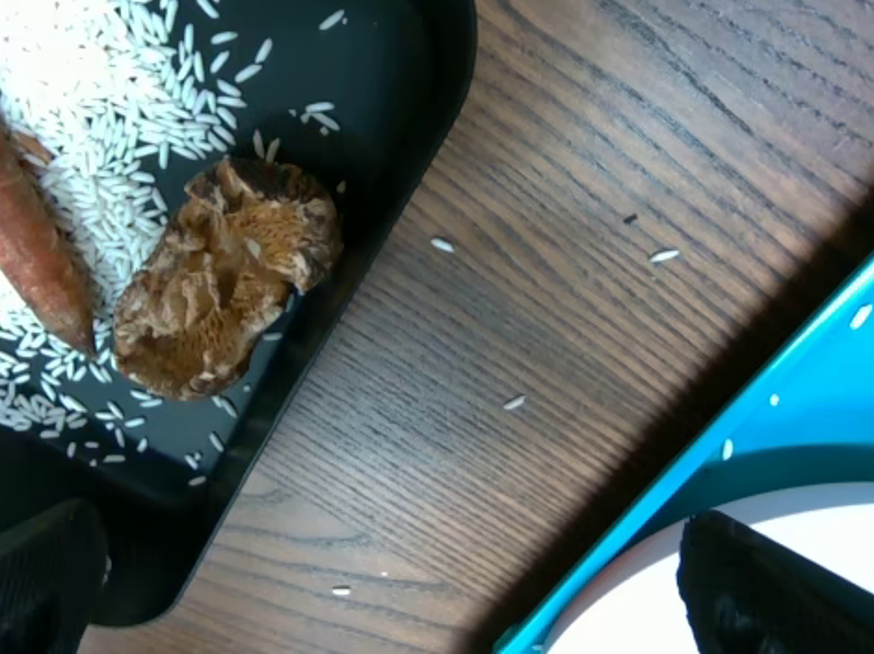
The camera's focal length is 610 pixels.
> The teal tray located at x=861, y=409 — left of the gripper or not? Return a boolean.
False
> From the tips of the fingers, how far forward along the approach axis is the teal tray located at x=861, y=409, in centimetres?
6.2 centimetres
